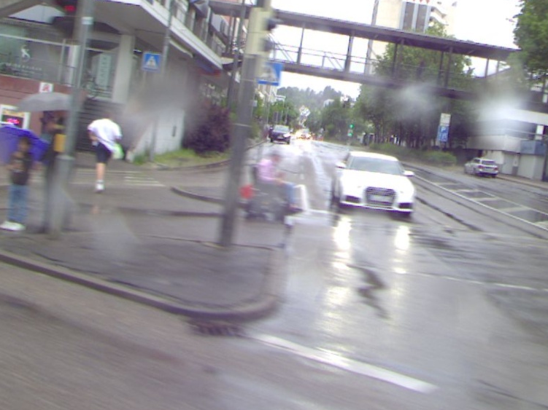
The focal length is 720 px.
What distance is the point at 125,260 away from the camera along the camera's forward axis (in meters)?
8.20

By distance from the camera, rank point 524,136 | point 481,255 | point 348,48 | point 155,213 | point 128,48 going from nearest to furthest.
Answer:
point 481,255 → point 155,213 → point 128,48 → point 348,48 → point 524,136

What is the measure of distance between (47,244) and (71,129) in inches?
52.3

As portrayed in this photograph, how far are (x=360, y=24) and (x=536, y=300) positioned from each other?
1538 inches

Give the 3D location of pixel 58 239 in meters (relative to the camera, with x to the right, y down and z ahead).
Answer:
(-2.50, 0.38, 8.75)

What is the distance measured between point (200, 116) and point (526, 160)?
4632 centimetres

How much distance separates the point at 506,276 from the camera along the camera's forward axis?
34.6 feet

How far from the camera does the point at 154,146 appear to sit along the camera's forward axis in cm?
2593

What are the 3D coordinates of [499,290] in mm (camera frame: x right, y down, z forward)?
(2988, 1080, 9349)

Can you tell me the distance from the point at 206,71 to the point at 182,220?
117 ft

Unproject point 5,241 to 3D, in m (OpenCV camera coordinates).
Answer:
(-3.08, 0.39, 8.69)

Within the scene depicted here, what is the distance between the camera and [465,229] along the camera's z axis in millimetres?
16410

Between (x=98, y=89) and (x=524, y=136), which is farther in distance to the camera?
(x=524, y=136)

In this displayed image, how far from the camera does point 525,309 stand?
8343 millimetres

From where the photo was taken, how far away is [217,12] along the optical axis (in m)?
48.5

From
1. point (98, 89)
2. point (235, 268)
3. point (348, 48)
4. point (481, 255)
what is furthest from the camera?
point (348, 48)

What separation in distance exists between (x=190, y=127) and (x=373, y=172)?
1704 centimetres

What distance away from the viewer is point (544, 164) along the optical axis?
63.8m

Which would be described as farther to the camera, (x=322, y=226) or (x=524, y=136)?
(x=524, y=136)

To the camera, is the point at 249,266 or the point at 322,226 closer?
the point at 249,266

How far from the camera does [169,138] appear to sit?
98.3 feet

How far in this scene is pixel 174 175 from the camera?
24004 millimetres

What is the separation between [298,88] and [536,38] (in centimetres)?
2345
